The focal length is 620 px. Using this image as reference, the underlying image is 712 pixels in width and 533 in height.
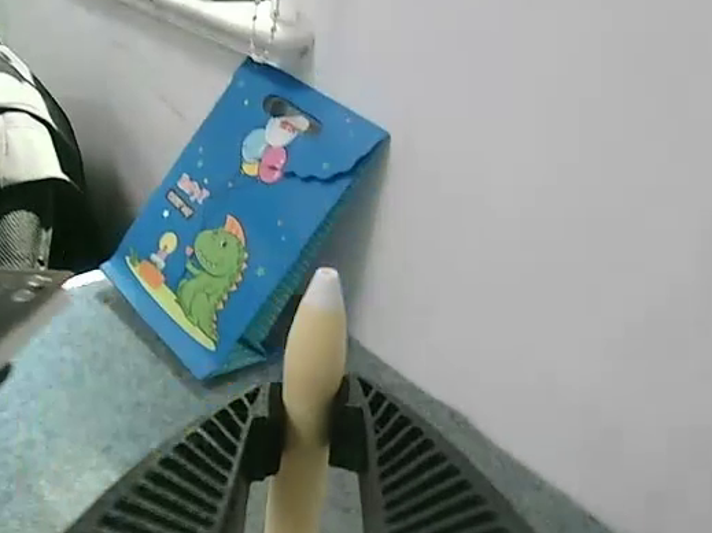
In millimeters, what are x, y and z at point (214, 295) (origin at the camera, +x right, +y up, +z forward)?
(-126, -26, 549)

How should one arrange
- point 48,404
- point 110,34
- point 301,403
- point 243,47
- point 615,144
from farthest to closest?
point 110,34 > point 243,47 > point 48,404 > point 615,144 > point 301,403

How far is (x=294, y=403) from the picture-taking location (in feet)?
0.41

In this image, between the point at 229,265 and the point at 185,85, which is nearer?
the point at 229,265

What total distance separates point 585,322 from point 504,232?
0.09 metres

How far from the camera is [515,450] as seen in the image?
0.51m

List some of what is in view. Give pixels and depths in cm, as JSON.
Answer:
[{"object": "white wall", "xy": [557, 218], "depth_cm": 43.4}, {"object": "blue paper bag", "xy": [243, 239], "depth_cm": 54.9}, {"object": "pale yellow pen", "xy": [310, 356], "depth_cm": 12.1}]

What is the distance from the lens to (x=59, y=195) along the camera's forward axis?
699mm

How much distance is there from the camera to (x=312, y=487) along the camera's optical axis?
0.14 m

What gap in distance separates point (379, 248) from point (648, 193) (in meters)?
0.23

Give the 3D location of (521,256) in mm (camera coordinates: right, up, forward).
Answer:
(123, 7, 461)

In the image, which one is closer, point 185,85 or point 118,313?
point 118,313

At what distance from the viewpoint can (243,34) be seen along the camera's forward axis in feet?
1.85

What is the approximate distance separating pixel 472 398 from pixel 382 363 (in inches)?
3.80

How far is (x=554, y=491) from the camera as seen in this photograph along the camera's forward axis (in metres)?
0.49

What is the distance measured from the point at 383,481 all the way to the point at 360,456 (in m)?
0.02

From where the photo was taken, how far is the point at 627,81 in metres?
0.38

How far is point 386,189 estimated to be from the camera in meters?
0.53
